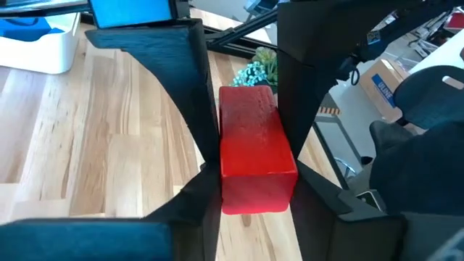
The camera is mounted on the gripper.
Could you estimate how far the red bar is from the camera (mm)?
~91 mm.
Ignore everything else; how wide is the red bar (mm)?
~29 mm.
So how long's the red bar (mm)?
~64 mm.
